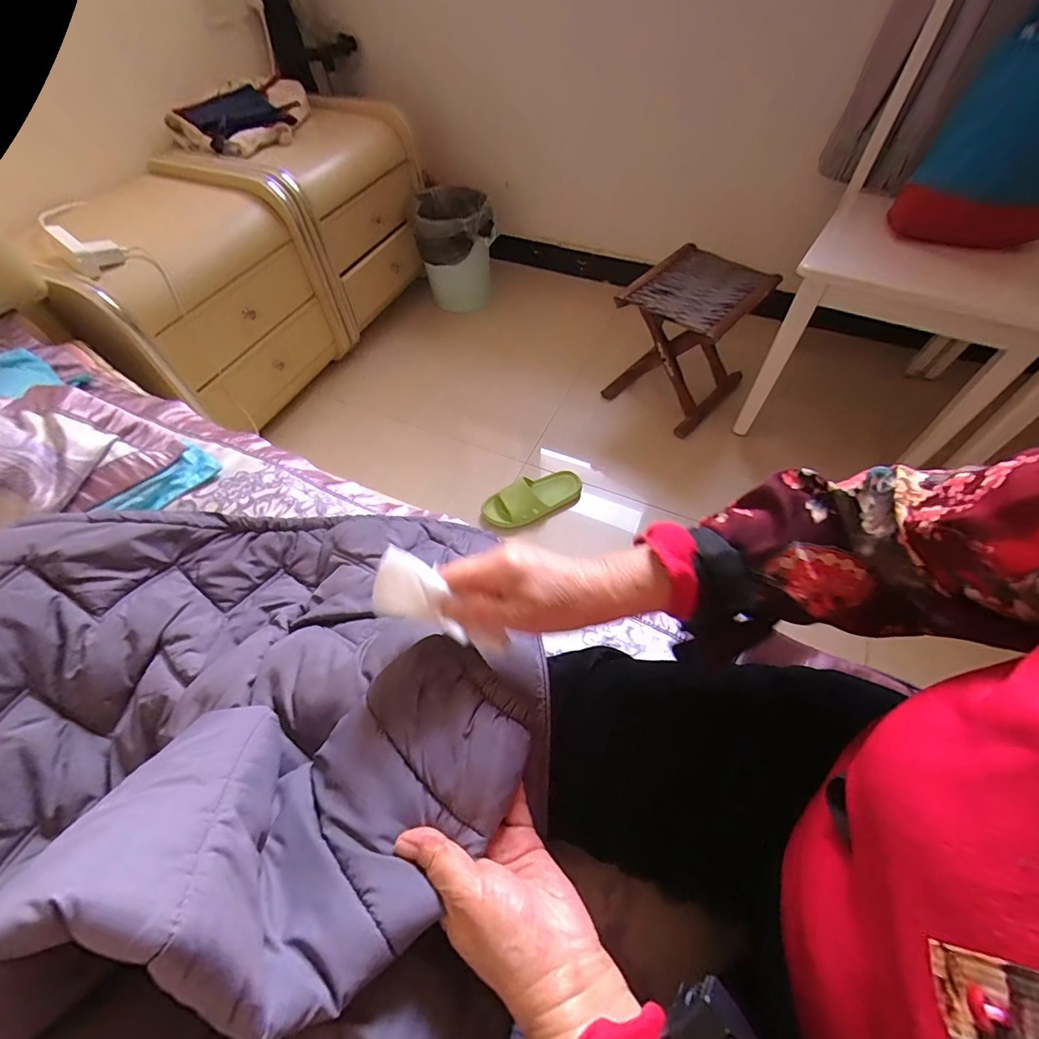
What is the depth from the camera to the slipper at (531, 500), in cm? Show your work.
Edges: (481, 521), (579, 477)
Real size parallel to the image plane: about 24.2 cm
Size in the image = sqrt((579 - 481)^2 + (521 - 477)^2) = 107 px
Focal length: about 470 px
Depth = focal length * real size / size in the image = 470 * 24.2 / 107 = 106.3 cm
